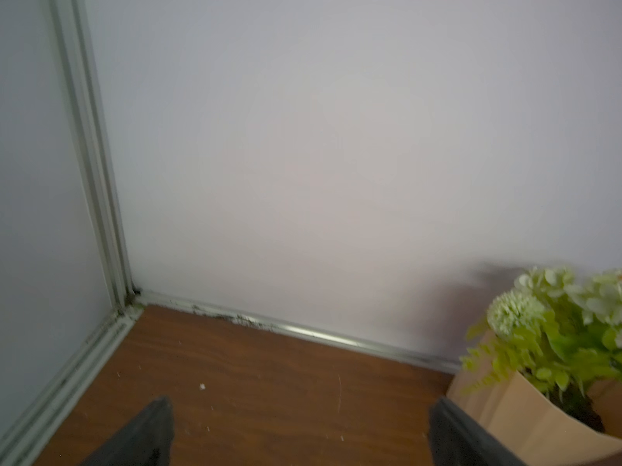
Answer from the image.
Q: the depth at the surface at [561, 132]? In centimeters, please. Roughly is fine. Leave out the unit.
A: 36
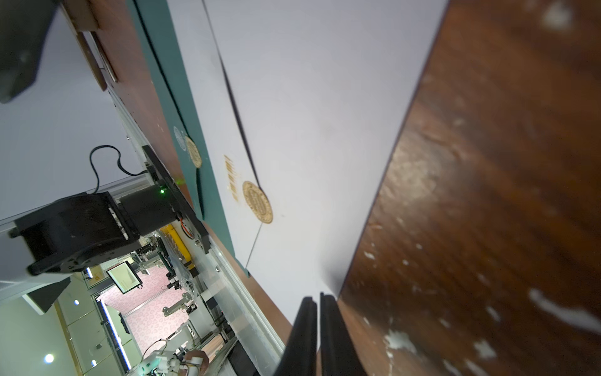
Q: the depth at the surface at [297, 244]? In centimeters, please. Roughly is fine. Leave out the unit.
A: 11
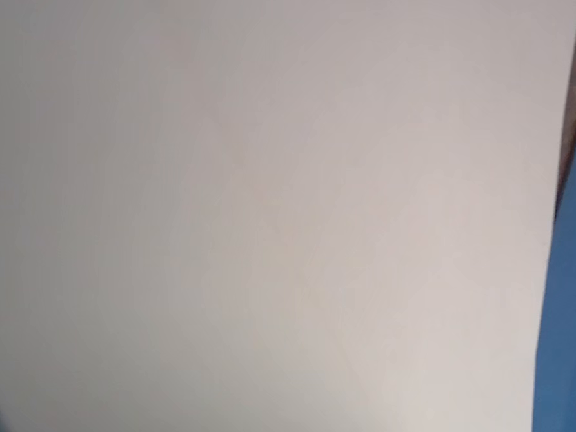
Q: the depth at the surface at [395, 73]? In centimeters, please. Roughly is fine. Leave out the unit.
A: 6
